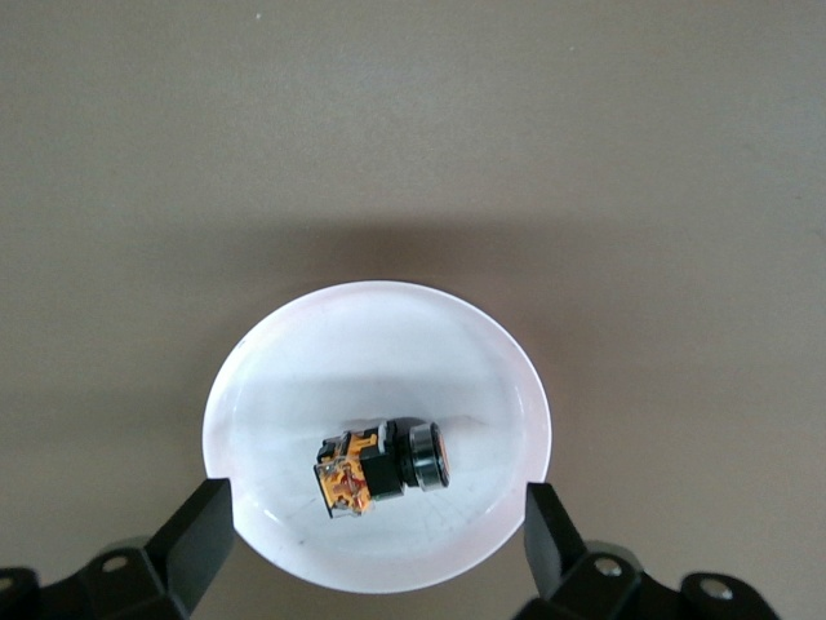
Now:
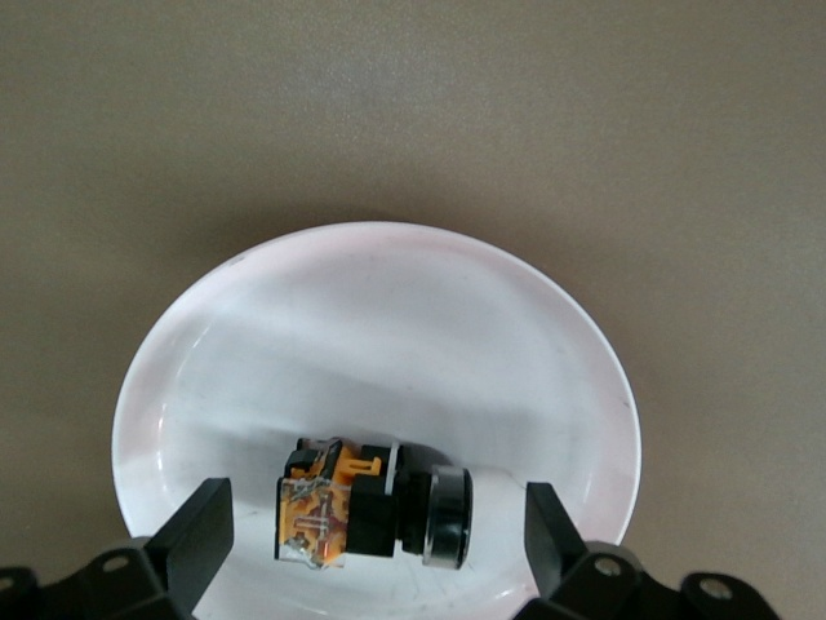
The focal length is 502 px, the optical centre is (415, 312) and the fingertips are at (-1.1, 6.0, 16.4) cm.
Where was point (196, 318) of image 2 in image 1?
[232, 386]
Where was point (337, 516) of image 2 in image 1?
[357, 477]
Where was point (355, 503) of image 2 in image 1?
[365, 465]
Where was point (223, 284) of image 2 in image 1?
[240, 360]
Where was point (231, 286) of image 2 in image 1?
[245, 359]
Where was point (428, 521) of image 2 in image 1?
[414, 463]
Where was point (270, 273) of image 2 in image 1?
[265, 343]
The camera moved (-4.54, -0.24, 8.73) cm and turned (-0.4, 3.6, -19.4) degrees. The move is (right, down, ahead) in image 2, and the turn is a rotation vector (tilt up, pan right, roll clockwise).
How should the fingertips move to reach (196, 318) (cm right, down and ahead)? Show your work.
Same point in image 1: (232, 386)
Lens distortion: small
With the camera's turn undone = (232, 386) rotated by (0.4, -3.6, 19.4) degrees = (182, 312)
Disparity in x = 182 − 196 = -14 px
Pixels from centre = 182 − 415 = -233 px
Depth = (focal length × move right − pixels from centre × move ahead) / disparity = (502 × (-4.54) − (-233) × 8.73) / (-14) = (-2279.08 − (-2034.09)) / (-14) = -244.99 / (-14) = 17.5 cm
Right of the camera = (x − centre x) × depth / focal length = (196 − 415) × 17.5 / 502 = -7.6 cm
Down from the camera = (y − centre y) × depth / focal length = (318 − 312) × 17.5 / 502 = 0.2 cm
Offset = (right, down, depth) − fingertips = (-7.6, 0.2, 17.5) − (-1.1, 6.0, 16.4) = (-6.5, -5.8, 1.1) cm
Between the fingers? no
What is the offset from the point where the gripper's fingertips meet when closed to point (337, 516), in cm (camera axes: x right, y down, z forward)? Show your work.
Same point in image 1: (357, 477)
Lens distortion: small
With the camera's turn undone = (357, 477) rotated by (0.4, -3.6, 19.4) degrees = (274, 441)
Disparity in y = 441 − 516 = -75 px
Pixels from centre = 441 − 312 = 129 px
Depth = (focal length × move down − pixels from centre × move ahead) / disparity = (502 × (-0.24) − 129 × 8.73) / (-75) = (-120.48 − 1126.17) / (-75) = -1246.65 / (-75) = 16.6 cm
Right of the camera = (x − centre x) × depth / focal length = (337 − 415) × 16.6 / 502 = -2.6 cm
Down from the camera = (y − centre y) × depth / focal length = (516 − 312) × 16.6 / 502 = 6.7 cm
Offset = (right, down, depth) − fingertips = (-2.6, 6.7, 16.6) − (-1.1, 6.0, 16.4) = (-1.5, 0.7, 0.2) cm
Between the fingers? yes
